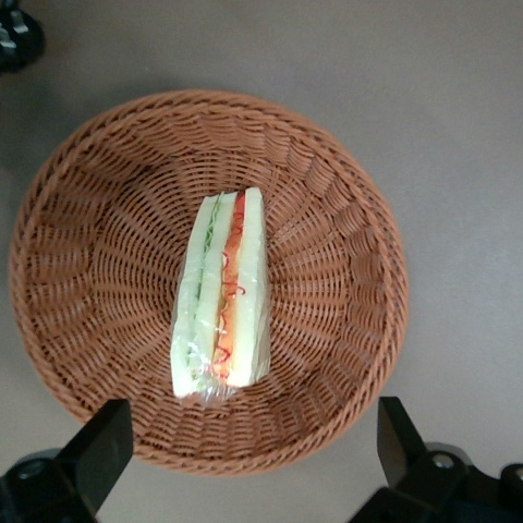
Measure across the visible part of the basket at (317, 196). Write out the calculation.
True size ~ 29.0 cm
Edge pixels: (38, 173), (380, 388)
Size in pixels = sqrt((380 - 38)**2 + (388 - 173)**2) = 404 px
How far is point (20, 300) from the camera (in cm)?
30.9
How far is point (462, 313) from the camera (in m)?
0.366
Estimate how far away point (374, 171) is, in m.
0.341
